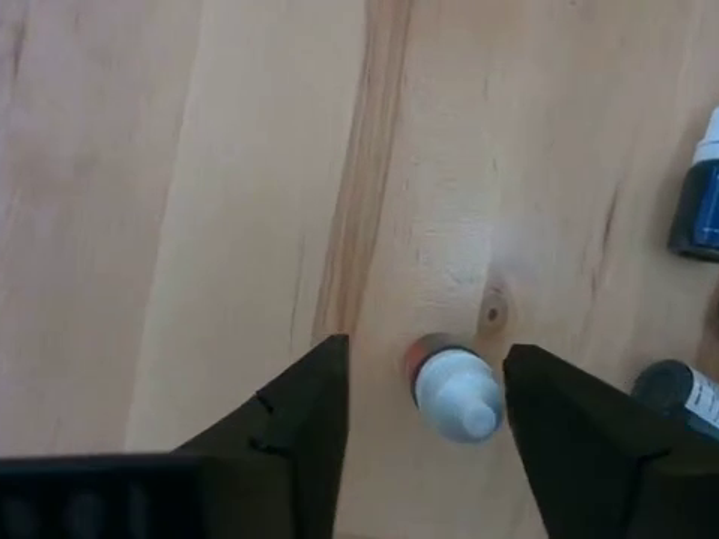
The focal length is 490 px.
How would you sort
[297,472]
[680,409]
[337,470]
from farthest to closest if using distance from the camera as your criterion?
[680,409] → [337,470] → [297,472]

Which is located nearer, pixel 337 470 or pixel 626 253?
pixel 337 470

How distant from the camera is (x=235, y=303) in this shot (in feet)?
0.431

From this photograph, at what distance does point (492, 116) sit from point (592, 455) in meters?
0.093

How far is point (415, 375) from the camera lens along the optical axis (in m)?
0.111

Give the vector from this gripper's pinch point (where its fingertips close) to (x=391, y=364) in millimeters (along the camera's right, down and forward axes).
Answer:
(-8, 6, 23)

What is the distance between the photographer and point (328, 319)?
0.131 m

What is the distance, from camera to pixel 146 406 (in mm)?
131

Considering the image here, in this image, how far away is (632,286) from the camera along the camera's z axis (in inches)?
5.16

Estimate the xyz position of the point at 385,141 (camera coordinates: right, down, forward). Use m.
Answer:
(0.007, -0.035, 0.131)

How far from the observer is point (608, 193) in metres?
0.131

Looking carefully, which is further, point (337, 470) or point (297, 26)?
point (297, 26)

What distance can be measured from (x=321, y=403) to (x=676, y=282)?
112 millimetres

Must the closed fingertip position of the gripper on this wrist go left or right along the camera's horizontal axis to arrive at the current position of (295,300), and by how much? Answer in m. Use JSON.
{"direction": "left", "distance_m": 0.034}

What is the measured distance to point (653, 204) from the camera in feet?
0.429

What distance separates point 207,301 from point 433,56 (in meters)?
0.090

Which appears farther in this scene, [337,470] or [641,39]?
[641,39]

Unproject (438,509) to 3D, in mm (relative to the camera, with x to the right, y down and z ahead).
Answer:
(22, 66, 131)

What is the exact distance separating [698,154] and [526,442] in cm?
9.1

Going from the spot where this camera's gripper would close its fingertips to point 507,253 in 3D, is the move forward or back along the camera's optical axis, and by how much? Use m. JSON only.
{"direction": "forward", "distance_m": 0.023}

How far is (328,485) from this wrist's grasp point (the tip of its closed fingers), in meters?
0.037

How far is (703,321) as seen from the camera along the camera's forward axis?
131 millimetres

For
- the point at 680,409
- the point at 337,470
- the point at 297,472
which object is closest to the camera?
the point at 297,472

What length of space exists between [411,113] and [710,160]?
78 mm

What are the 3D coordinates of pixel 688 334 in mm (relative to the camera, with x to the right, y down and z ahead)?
(93, 18, 131)

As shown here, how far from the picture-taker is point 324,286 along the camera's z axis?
13.1cm
